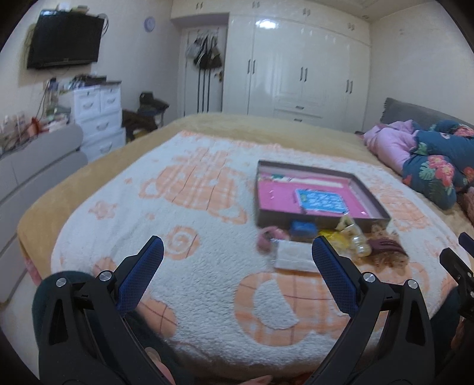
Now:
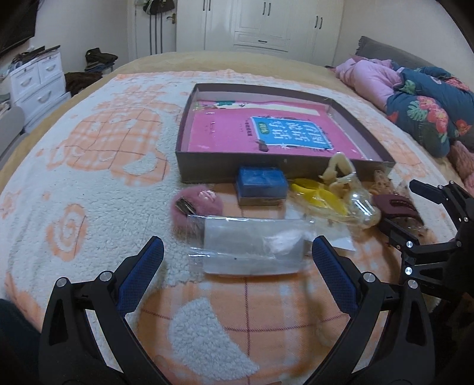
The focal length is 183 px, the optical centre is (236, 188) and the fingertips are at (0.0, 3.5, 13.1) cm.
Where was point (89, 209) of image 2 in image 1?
[199, 232]
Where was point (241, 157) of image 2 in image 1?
[292, 215]
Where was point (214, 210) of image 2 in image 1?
[282, 238]
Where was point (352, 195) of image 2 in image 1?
[353, 238]
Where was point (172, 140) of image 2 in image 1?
[246, 200]
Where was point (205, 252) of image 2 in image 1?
[277, 257]
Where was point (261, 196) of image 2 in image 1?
[303, 235]
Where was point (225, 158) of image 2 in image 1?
[285, 215]
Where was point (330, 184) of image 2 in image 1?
[340, 231]
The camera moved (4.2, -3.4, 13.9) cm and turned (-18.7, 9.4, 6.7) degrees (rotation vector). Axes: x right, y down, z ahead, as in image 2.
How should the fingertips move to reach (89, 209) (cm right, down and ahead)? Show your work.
Same point in image 1: (199, 232)
Lens distortion: too large to triangulate
Estimated depth ≈ 13.6 cm
Right of the camera ≈ -14.5 cm
Down from the camera ≈ 2.0 cm
From the fingertips = (right, down, depth) - fingertips = (-14.5, 2.0, 13.6) - (0.0, 3.5, 13.1) = (-14.5, -1.5, 0.5) cm
If I closed now, would that point be between the fingertips? no
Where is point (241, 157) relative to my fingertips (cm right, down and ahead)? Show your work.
Same point in image 1: (292, 215)
Lens distortion: too large to triangulate
Estimated depth ≈ 16.3 cm
Right of the camera = (x - centre x) · depth / focal length = (241 - 236) · 16.3 / 183 = 0.4 cm
Down from the camera = (y - centre y) · depth / focal length = (157 - 188) · 16.3 / 183 = -2.8 cm
From the fingertips = (right, down, depth) - fingertips = (0.4, -2.8, 16.3) - (0.0, 3.5, 13.1) = (0.4, -6.3, 3.2) cm
If I closed now, would that point be between the fingertips? no
